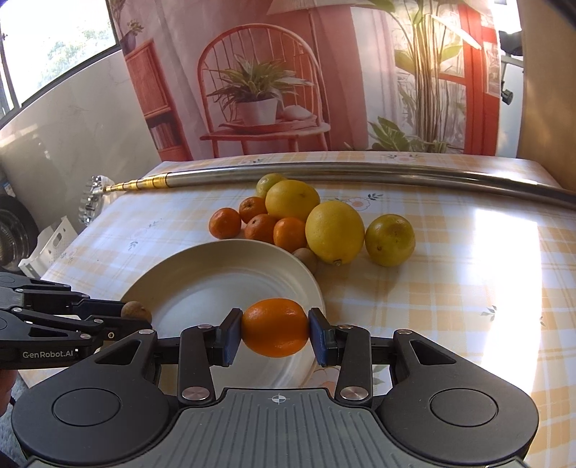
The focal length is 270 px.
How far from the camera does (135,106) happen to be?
3.404 ft

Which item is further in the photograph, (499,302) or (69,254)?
(69,254)

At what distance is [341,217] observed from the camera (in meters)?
0.225

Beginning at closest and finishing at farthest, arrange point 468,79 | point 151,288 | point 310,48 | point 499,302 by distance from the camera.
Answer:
point 499,302
point 151,288
point 468,79
point 310,48

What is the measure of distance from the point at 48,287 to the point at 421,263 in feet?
1.111

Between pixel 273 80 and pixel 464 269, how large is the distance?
712 mm

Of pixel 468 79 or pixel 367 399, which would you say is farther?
pixel 468 79

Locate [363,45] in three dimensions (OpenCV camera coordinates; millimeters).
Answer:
(220, -521, 505)

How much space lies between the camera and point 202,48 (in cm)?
64.4

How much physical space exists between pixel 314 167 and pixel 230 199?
0.432ft

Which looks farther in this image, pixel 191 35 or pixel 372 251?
pixel 191 35

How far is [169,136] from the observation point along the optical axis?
932 mm

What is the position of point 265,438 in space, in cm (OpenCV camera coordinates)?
(-0.2, 3.7, 4.4)

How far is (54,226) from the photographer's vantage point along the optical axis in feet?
3.385

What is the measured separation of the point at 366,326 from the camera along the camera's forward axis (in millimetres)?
196

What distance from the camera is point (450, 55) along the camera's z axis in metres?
0.417

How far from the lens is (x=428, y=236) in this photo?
250 millimetres

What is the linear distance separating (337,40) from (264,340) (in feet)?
2.378

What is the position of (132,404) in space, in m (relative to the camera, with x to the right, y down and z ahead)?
(-0.033, 0.035, 0.048)

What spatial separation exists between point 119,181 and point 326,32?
1180 millimetres

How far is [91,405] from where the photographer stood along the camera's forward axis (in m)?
0.044

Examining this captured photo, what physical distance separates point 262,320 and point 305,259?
0.118 m

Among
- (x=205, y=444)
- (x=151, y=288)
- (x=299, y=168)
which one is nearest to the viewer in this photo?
(x=205, y=444)
